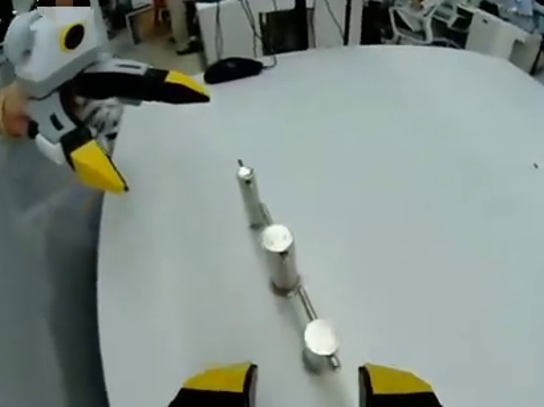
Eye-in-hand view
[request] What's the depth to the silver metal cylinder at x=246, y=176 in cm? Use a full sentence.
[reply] The camera sees the silver metal cylinder at x=246, y=176 at a depth of 20.1 centimetres.
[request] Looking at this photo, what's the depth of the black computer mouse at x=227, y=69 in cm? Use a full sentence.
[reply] Along the camera's viewing axis, the black computer mouse at x=227, y=69 is 42.2 centimetres out.
